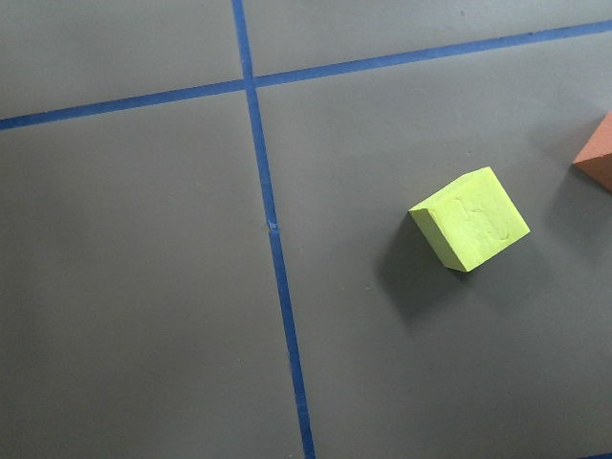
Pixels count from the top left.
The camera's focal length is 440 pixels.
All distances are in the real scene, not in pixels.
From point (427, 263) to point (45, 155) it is 364mm.
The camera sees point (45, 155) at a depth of 406mm.
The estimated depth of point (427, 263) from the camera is 408mm.
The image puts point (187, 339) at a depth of 405mm.
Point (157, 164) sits 407mm from the camera.
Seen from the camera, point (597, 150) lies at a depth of 380mm.
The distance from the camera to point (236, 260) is 407mm.
